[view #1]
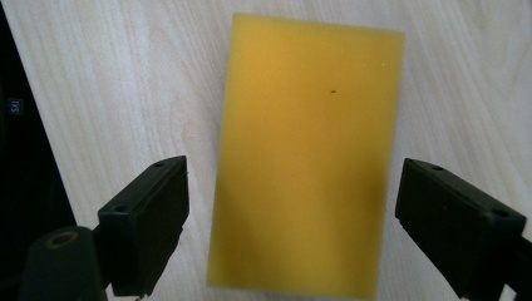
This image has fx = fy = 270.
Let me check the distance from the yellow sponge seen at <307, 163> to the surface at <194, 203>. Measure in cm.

about 6.8 cm

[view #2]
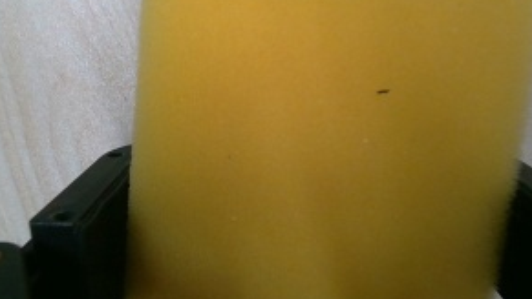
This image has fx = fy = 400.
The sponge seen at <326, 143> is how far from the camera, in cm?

about 7.0 cm

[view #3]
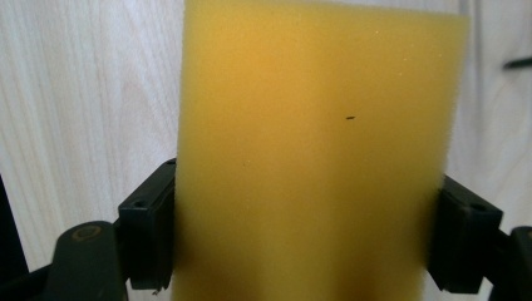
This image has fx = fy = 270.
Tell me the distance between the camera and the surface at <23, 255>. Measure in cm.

about 13.7 cm

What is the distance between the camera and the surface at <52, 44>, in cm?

about 12.3 cm

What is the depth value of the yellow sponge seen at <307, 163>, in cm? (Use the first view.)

about 11.2 cm

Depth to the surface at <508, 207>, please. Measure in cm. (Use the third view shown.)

about 14.0 cm

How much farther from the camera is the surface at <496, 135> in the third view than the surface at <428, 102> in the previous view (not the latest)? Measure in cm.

6.6 cm

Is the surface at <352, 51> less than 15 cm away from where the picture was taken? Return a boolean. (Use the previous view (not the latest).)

true

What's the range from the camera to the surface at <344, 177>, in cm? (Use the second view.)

about 7.1 cm

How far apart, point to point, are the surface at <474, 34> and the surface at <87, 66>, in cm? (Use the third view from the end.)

about 20.4 cm

